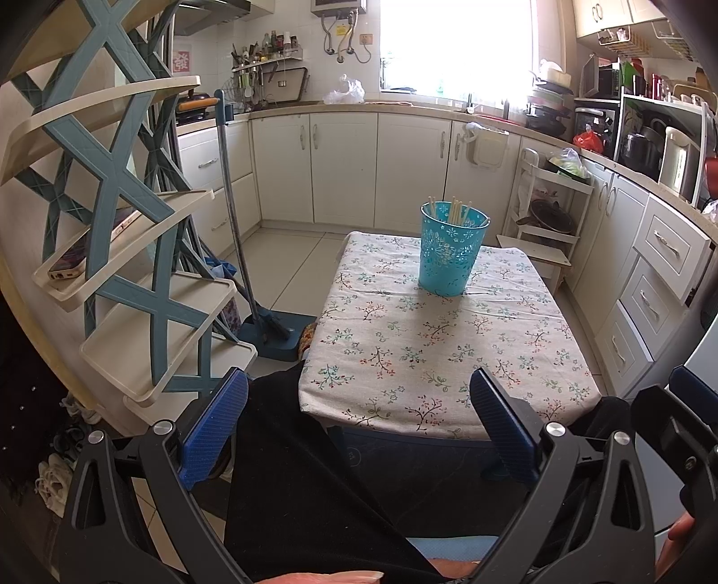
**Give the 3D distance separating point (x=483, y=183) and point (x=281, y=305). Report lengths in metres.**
1.191 metres

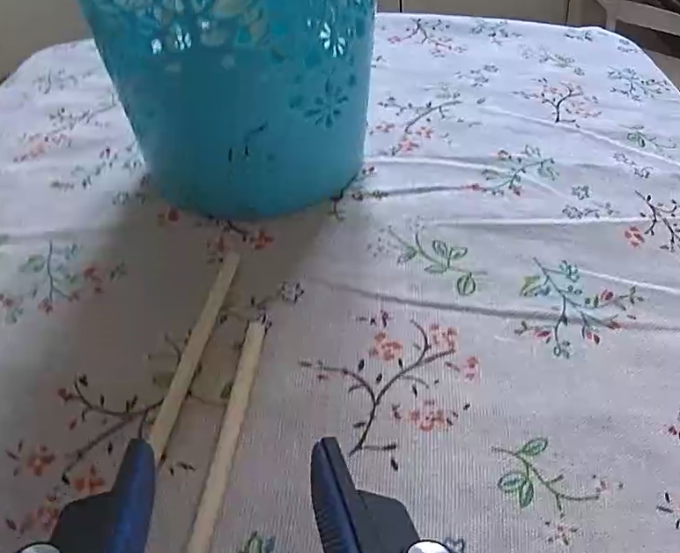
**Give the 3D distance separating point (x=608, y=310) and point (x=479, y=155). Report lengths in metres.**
0.102 metres

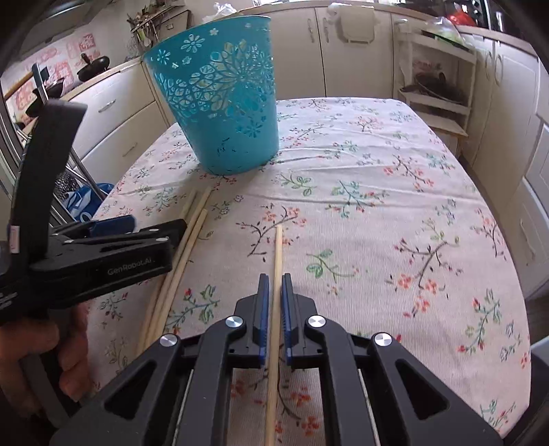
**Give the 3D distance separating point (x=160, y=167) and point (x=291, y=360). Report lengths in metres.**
0.310 metres

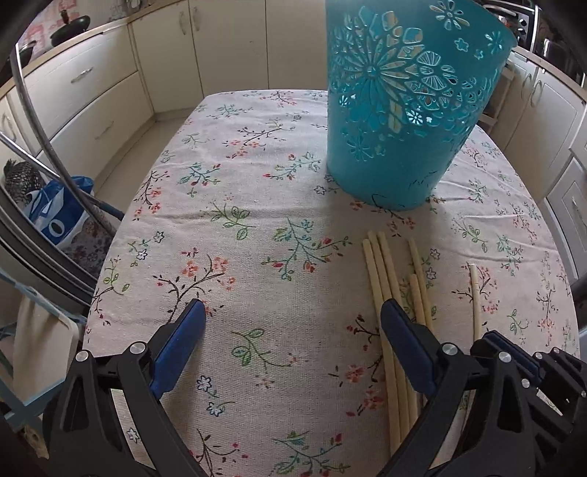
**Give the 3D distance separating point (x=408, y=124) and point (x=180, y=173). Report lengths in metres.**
0.185 metres

